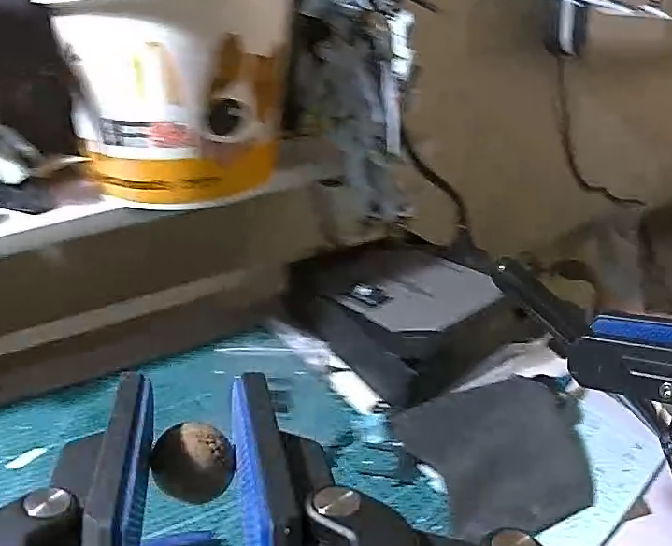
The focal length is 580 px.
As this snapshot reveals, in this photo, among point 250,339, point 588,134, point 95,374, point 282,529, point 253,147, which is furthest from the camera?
point 588,134

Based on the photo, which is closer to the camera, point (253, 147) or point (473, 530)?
point (473, 530)

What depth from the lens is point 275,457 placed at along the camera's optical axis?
94 mm

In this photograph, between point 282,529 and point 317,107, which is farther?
point 317,107

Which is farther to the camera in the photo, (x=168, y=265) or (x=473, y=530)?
(x=168, y=265)

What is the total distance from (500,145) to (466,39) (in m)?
0.191

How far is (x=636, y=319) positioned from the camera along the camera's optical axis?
0.610ft

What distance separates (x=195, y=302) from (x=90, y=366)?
0.368ft

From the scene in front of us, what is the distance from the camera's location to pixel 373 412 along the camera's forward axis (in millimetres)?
411

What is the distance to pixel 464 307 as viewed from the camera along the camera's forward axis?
42.3 cm

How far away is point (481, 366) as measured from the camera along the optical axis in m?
0.426

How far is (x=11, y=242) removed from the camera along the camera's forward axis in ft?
1.024

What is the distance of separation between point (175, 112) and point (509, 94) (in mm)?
661

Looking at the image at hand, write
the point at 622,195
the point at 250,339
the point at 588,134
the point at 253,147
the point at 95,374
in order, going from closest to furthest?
the point at 253,147, the point at 95,374, the point at 250,339, the point at 588,134, the point at 622,195

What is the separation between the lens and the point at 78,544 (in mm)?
72

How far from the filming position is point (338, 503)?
83mm

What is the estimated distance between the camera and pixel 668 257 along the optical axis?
0.767 metres

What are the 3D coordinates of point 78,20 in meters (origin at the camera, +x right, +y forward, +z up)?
(-0.141, 0.284, 0.146)

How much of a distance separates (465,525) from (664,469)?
180 millimetres

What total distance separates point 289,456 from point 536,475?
28.8 centimetres

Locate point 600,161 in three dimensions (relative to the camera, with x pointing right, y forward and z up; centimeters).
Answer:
(56.5, 110.8, 21.9)

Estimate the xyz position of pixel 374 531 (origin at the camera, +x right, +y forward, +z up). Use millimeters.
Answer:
(7, 78, -37)

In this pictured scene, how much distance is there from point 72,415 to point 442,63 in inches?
24.01
